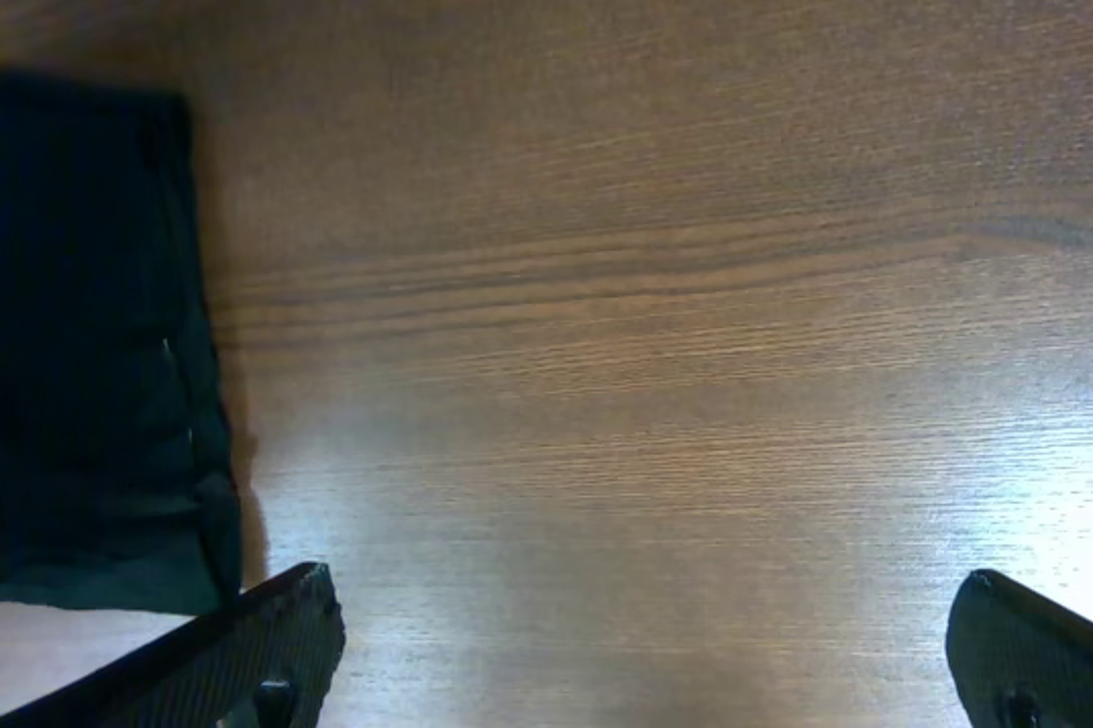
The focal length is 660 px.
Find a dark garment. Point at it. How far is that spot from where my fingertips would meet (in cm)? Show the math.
Where the fingertips would meet: at (643, 601), depth ≈ 9.5 cm
Dark garment: at (117, 502), depth ≈ 37.6 cm
Forward = object depth - fingertip depth = 37.6 - 9.5 = 28.1 cm
Right of the fingertips ≈ -30.3 cm
Down from the fingertips ≈ 4.8 cm
Total distance = sqrt(forward^2 + right^2 + down^2) = sqrt(28.1^2 + (-30.3)^2 + 4.8^2) = 41.6 cm
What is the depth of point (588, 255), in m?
0.297
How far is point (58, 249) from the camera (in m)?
0.347
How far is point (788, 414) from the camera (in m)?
0.295
